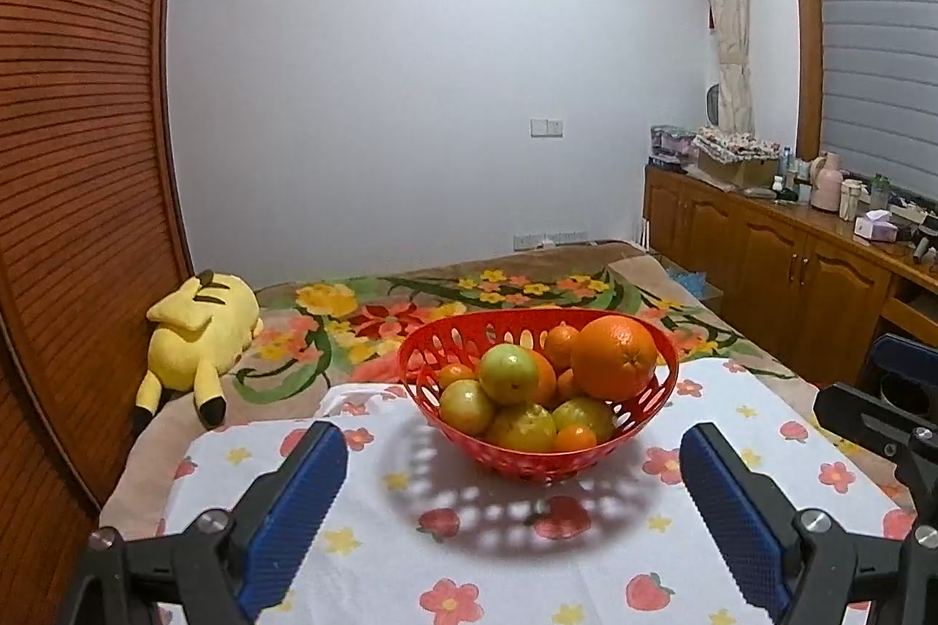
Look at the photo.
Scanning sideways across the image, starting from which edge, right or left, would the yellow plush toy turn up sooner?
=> left
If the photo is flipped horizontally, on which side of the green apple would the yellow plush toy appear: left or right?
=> right
